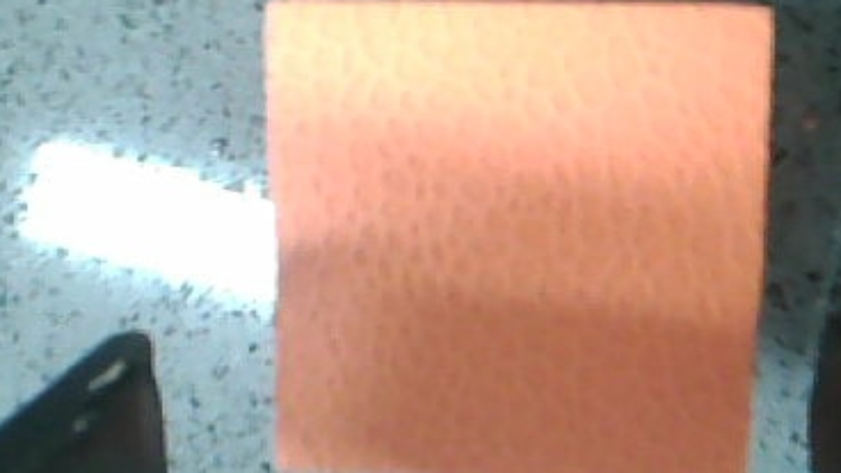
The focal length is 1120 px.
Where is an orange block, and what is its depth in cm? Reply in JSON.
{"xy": [519, 186], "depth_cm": 13.3}
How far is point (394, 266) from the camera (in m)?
0.136
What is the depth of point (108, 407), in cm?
9.9
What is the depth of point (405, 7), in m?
0.132
